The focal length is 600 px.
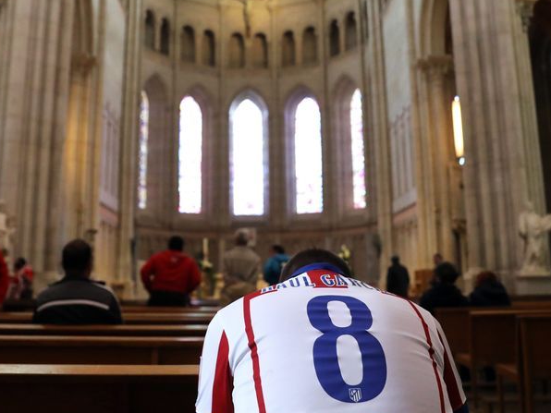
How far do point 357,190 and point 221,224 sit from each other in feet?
21.8

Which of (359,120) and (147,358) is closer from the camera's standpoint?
(147,358)

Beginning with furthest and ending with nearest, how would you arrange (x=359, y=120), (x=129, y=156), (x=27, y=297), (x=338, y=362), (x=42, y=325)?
(x=359, y=120), (x=129, y=156), (x=27, y=297), (x=42, y=325), (x=338, y=362)

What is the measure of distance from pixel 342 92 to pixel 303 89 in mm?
2055

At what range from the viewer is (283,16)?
101 ft

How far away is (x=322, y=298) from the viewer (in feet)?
5.95

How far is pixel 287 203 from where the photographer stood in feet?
97.8

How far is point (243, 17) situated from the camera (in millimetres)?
30490

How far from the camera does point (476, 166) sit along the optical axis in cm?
1489

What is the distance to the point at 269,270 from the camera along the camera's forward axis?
8.60m

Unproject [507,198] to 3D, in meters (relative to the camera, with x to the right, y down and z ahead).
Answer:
(5.35, -0.20, 14.37)

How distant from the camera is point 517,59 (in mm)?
14887

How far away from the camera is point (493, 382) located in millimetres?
7447

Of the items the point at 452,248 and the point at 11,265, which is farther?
the point at 452,248

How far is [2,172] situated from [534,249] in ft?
38.6

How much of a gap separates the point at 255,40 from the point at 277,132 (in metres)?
5.09

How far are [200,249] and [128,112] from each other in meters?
7.85

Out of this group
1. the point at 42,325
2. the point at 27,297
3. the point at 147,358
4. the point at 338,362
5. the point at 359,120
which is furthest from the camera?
the point at 359,120

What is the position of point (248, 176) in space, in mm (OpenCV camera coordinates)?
(-1380, -1532, 30201)

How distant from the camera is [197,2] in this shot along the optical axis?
29874 millimetres

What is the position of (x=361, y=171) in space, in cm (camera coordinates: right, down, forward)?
(402, -166, 2858)

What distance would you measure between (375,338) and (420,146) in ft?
64.7

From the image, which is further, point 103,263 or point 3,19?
point 103,263
